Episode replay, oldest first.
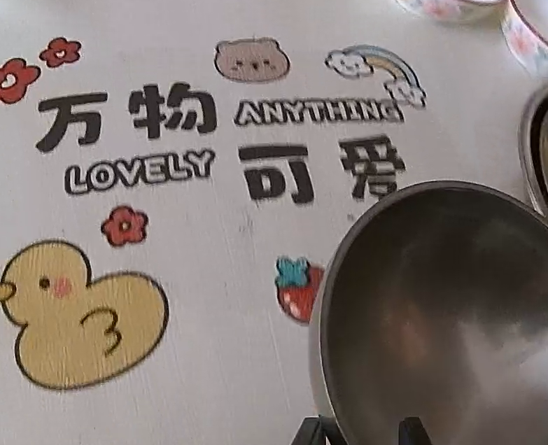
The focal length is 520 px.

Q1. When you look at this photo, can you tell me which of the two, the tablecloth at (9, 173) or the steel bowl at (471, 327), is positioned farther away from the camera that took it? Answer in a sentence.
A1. For the tablecloth at (9, 173) versus the steel bowl at (471, 327), the deeper object is the tablecloth.

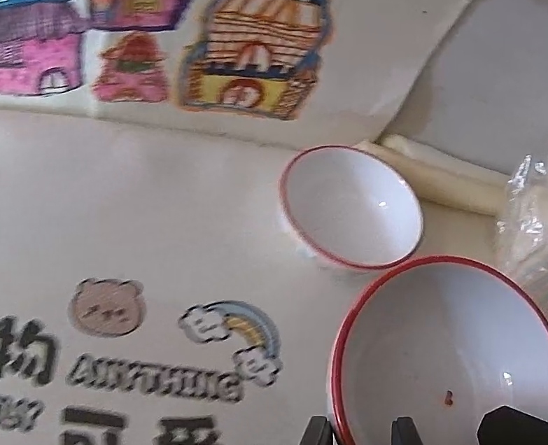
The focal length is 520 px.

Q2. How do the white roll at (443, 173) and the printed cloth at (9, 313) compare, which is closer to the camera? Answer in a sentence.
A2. Between the white roll at (443, 173) and the printed cloth at (9, 313), the one more in the foreground is the printed cloth.

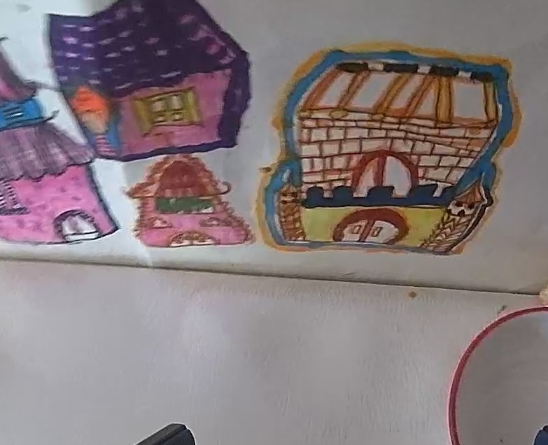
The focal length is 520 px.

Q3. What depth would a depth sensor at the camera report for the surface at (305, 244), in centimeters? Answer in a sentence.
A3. The distance between the lens and the surface at (305, 244) is 20.9 cm.

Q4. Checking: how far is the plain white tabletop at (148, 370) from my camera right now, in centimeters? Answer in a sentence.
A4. From the viewpoint of this photo, the plain white tabletop at (148, 370) is 20.5 cm away.

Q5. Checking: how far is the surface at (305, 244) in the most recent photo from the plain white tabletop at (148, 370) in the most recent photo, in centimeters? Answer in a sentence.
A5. The 3D distance between the surface at (305, 244) in the most recent photo and the plain white tabletop at (148, 370) in the most recent photo comes to 8.2 cm.

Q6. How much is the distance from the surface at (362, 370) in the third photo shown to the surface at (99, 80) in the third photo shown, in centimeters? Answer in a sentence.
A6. Measured point to point, the surface at (362, 370) in the third photo shown and the surface at (99, 80) in the third photo shown are 14.6 cm apart.

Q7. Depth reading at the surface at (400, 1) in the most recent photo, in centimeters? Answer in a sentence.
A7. In camera coordinates, the surface at (400, 1) in the most recent photo has a depth of 12.4 cm.

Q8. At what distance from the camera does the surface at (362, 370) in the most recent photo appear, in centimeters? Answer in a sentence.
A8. Along the camera's viewing axis, the surface at (362, 370) in the most recent photo is 20.3 cm out.

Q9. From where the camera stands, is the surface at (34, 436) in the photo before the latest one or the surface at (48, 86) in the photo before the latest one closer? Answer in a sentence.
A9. Between the surface at (34, 436) in the photo before the latest one and the surface at (48, 86) in the photo before the latest one, the one that comes first in depth is the surface at (34, 436) in the photo before the latest one.

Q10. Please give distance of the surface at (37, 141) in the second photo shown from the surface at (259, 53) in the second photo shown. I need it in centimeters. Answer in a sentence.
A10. distance from the surface at (37, 141) in the second photo shown to the surface at (259, 53) in the second photo shown is roughly 15.0 cm

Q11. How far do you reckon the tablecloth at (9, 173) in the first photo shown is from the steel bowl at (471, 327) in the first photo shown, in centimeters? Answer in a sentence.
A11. The straight-line distance between the tablecloth at (9, 173) in the first photo shown and the steel bowl at (471, 327) in the first photo shown is 20.2 cm.

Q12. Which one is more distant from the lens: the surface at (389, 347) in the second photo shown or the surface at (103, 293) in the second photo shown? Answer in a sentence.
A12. Between the surface at (389, 347) in the second photo shown and the surface at (103, 293) in the second photo shown, the object deeper in the scene is the surface at (103, 293) in the second photo shown.

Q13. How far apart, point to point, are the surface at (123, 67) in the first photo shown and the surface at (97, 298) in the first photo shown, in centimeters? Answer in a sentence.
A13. The distance from the surface at (123, 67) in the first photo shown to the surface at (97, 298) in the first photo shown is 11.9 cm.

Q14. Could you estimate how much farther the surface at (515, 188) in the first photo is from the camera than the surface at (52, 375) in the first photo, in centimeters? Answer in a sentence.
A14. Behind the surface at (52, 375) in the first photo, at a greater camera distance, sits the surface at (515, 188) in the first photo, by 8.7 cm.

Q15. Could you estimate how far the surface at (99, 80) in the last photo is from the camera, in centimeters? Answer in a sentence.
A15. Seen from the camera, the surface at (99, 80) in the last photo lies at a depth of 15.1 cm.

